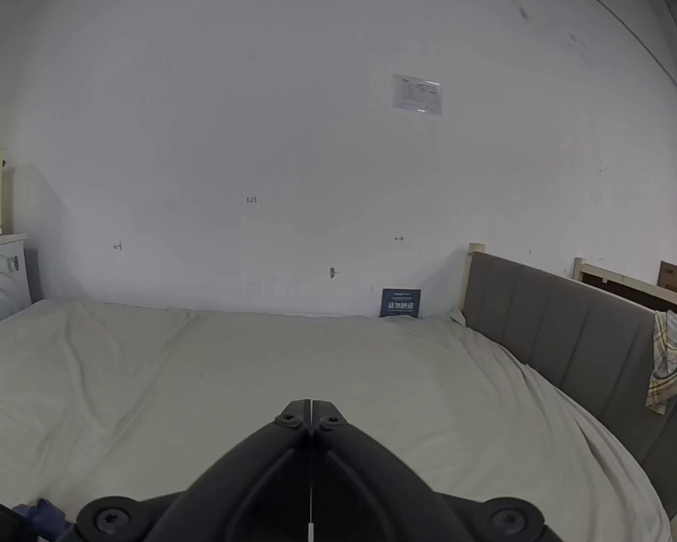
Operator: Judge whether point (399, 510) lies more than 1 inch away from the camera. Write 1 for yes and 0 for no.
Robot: 1
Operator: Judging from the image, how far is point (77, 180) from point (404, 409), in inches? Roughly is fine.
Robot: 64 inches
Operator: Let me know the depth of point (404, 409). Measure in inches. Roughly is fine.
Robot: 23 inches
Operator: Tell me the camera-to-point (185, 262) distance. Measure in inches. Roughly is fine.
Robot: 43 inches
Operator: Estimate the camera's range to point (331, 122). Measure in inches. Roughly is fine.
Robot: 42 inches
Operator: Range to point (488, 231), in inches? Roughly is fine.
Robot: 49 inches
